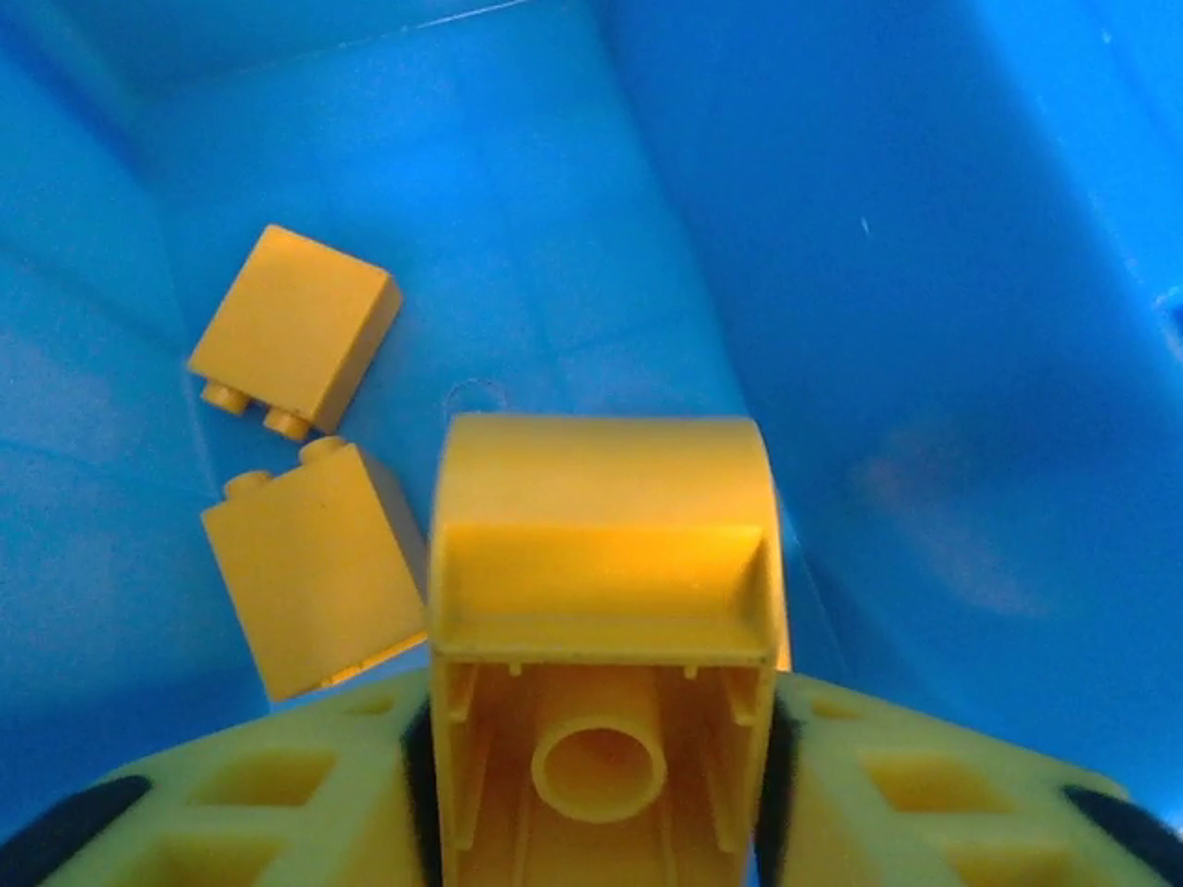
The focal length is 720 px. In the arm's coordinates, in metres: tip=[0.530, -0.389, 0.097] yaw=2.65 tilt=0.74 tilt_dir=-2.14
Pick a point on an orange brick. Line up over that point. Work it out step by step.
Orange brick: pixel (601, 557)
Where the gripper would land: (601, 706)
Offset right in the picture ≈ -0.002 m
Offset up in the picture ≈ 0.016 m
Picture right, in the arm's axes = (cos(yaw), sin(yaw)) = (cos(2.65), sin(2.65)) = (-0.882, 0.472)
Picture up, in the arm's axes = (-sin(yaw), cos(yaw)) = (-0.472, -0.882)
Move = offset right × picture right + offset up × picture up = -0.002 × (-0.882, 0.472) + 0.016 × (-0.472, -0.882) = (-0.006, -0.015) m
Goal = tip + move = (0.530, -0.389) + (-0.006, -0.015) = (0.524, -0.404) m
Distance to move = √((-0.006)² + (-0.015)²) = 0.016 m
Lined up to begin with (within 0.02 m)? 0.016 < 0.02, so yes
